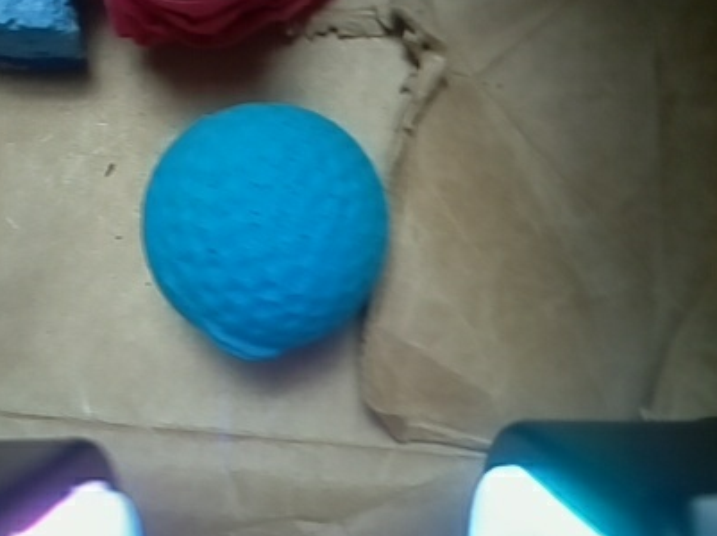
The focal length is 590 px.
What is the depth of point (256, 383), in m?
0.11
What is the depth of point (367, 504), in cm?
10.7
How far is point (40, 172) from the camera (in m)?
0.12
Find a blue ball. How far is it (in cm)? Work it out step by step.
Location: (265, 201)
Endpoints: (179, 138), (353, 313)
Apparent span = √((353 - 179)² + (313 - 138)²) = 247 px
Actual span ≈ 3.8 cm
Depth = focal length · actual span / apparent span = 590 · 3.8 / 247 = 9.1 cm
